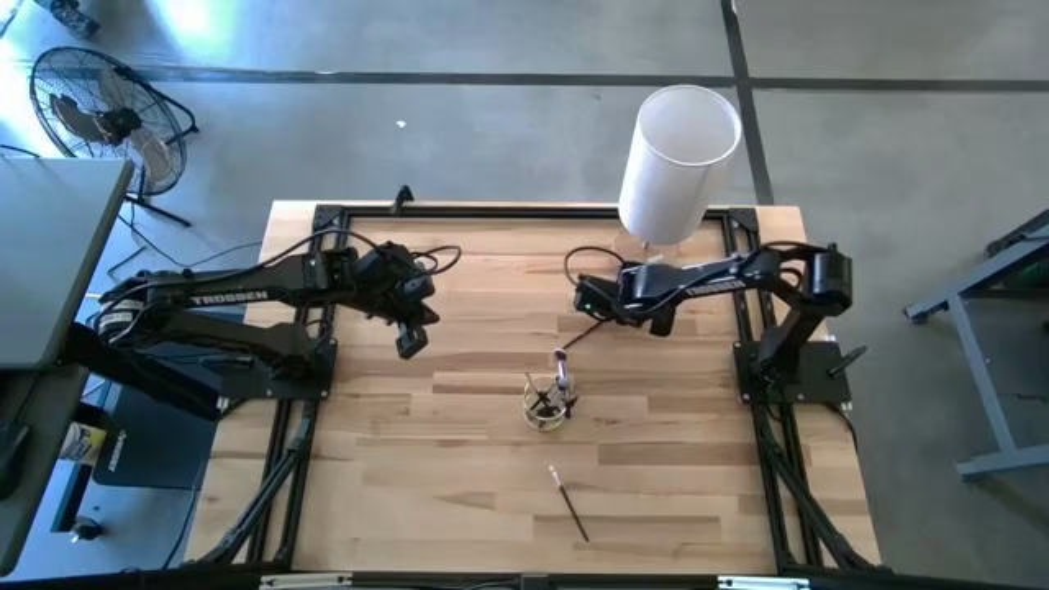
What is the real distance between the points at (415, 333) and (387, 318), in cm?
6.5
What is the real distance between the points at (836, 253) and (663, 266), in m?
0.235
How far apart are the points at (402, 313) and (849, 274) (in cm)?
65.4
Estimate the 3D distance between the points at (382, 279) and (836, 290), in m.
0.614
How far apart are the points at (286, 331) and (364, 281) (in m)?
0.240
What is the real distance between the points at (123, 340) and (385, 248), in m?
0.360
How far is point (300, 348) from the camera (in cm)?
91.5
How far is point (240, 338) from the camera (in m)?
0.836
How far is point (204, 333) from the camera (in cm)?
78.6
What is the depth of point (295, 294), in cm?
72.0
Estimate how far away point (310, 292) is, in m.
0.726
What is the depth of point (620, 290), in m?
0.868
